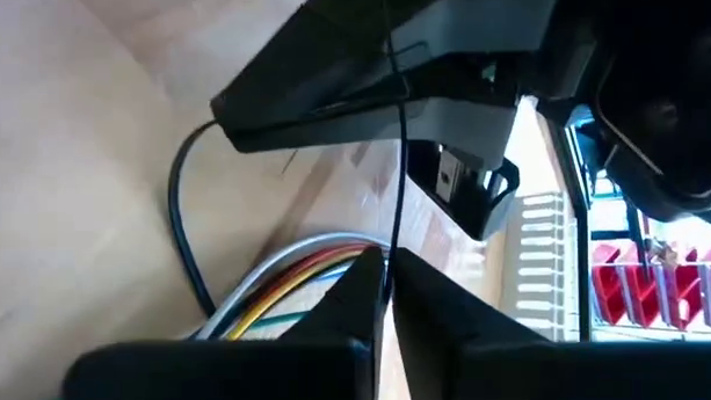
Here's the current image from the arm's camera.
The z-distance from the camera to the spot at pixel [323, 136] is 10.0 centimeters.
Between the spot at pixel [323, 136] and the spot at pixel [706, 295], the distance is 350.9 centimeters.
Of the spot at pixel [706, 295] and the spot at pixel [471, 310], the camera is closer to the spot at pixel [471, 310].
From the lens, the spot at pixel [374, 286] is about 7.7 centimeters away.
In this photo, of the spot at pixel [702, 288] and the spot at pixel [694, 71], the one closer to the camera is the spot at pixel [694, 71].
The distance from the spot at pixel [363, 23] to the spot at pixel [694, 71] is 8.1 centimeters.
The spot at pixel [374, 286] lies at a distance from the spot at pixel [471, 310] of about 2.0 centimeters.
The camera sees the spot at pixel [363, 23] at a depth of 8.9 centimeters.
